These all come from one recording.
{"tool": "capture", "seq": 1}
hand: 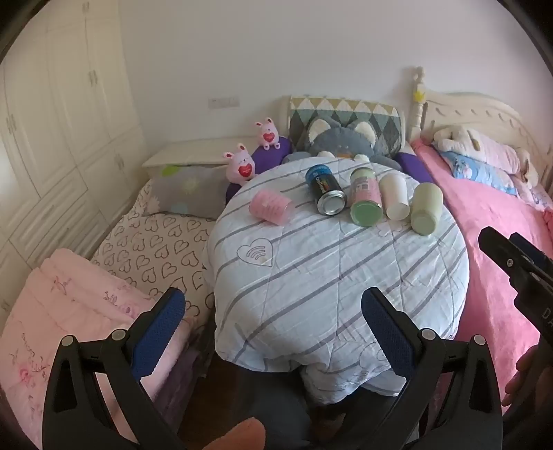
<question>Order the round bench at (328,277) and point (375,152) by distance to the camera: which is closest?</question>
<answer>The round bench at (328,277)</answer>
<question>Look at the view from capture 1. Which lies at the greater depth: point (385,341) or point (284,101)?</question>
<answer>Point (284,101)</answer>
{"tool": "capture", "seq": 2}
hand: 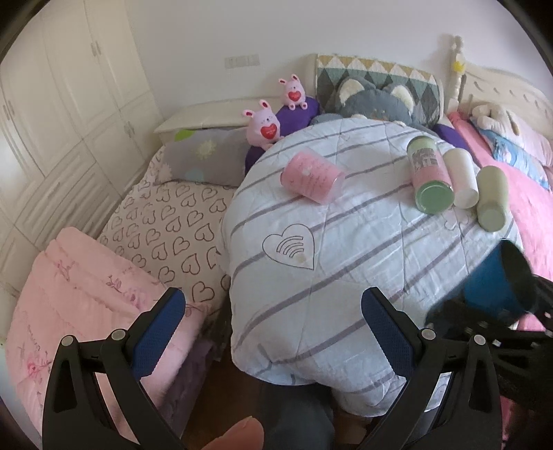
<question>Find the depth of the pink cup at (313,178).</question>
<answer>26.0 centimetres</answer>
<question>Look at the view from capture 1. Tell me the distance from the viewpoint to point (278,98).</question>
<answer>119.8 centimetres</answer>
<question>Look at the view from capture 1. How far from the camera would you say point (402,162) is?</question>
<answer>88.2 centimetres</answer>
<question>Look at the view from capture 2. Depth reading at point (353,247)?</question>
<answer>24.1 centimetres</answer>
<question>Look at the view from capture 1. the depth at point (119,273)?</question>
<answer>87.6 centimetres</answer>
